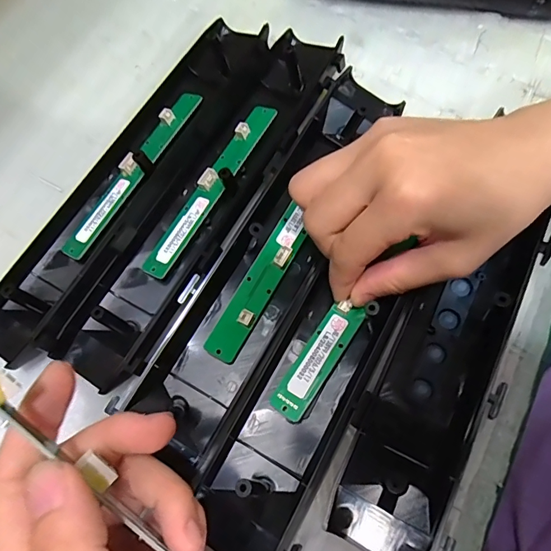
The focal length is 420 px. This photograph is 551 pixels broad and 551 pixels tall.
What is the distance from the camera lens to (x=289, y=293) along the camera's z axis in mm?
257

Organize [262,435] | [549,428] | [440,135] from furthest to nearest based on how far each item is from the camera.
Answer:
[549,428], [262,435], [440,135]

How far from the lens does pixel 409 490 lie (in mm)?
216

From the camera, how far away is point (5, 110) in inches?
12.44

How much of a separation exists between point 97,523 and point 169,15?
0.356 m

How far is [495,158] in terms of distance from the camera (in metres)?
0.181

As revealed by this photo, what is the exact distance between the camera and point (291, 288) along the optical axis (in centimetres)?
25.8

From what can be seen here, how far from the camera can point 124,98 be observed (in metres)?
0.312

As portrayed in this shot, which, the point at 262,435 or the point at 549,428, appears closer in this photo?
the point at 262,435

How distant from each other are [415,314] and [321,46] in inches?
8.20

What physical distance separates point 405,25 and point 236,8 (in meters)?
0.133

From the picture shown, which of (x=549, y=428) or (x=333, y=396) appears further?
(x=549, y=428)

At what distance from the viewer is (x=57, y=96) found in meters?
0.318

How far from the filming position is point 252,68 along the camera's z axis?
307 mm

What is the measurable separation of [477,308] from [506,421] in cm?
6.3

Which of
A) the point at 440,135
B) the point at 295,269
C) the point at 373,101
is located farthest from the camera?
the point at 373,101

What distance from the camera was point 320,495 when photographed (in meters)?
0.219

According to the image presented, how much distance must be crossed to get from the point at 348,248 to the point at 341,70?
155 mm

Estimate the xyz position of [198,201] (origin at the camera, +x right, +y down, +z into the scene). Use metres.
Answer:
(-0.049, -0.047, 0.270)

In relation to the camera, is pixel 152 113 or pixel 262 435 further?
pixel 152 113

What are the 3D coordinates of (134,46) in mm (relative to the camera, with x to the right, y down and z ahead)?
(-109, -177, 326)

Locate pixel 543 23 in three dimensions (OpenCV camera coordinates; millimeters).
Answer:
(201, -189, 318)

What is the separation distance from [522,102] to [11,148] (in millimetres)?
366
